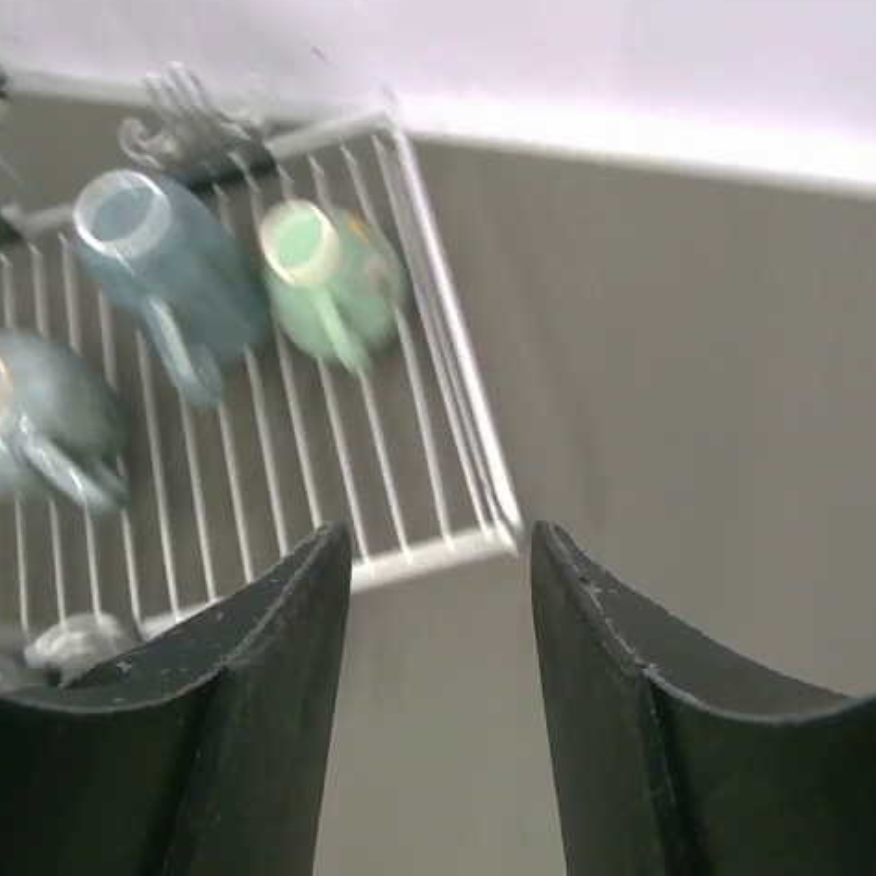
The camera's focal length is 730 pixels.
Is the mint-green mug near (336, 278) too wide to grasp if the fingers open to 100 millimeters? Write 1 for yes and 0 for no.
0
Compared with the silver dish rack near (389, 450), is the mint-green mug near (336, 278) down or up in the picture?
up
